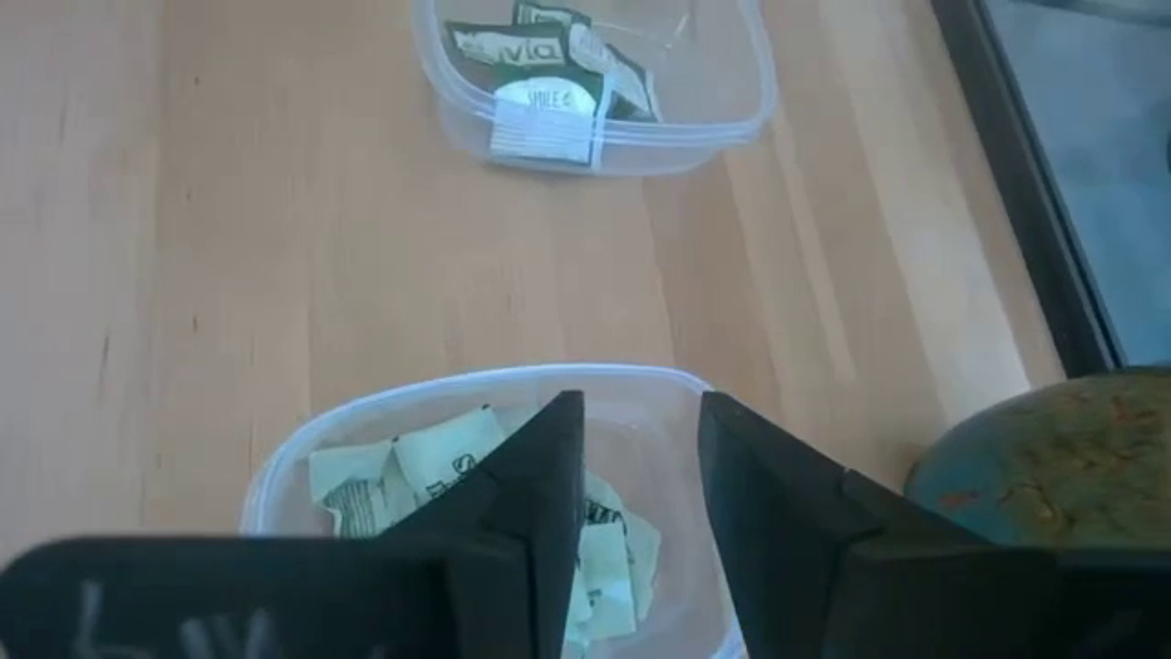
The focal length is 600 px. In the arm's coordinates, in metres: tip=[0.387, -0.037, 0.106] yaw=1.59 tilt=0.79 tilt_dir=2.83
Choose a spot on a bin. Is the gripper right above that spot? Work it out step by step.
Bin: pixel (295, 465)
Where the gripper would land: (513, 495)
Gap right in the picture ≈ -0.073 m
Gap up in the picture ≈ 0.006 m
Picture right, in the arm's axes = (cos(yaw), sin(yaw)) = (cos(1.59), sin(1.59)) = (-0.019, 1.000)
Picture up, in the arm's axes = (-sin(yaw), cos(yaw)) = (-1.000, -0.019)
Move = gap right × picture right + gap up × picture up = -0.073 × (-0.019, 1.000) + 0.006 × (-1.000, -0.019) = (-0.005, -0.073) m
New position = tip + move = (0.387, -0.037) + (-0.005, -0.073) = (0.382, -0.110) m
Distance to move = √((-0.005)² + (-0.073)²) = 0.073 m
Lined up (within 0.02 m)? 0.073 ≥ 0.02, so no
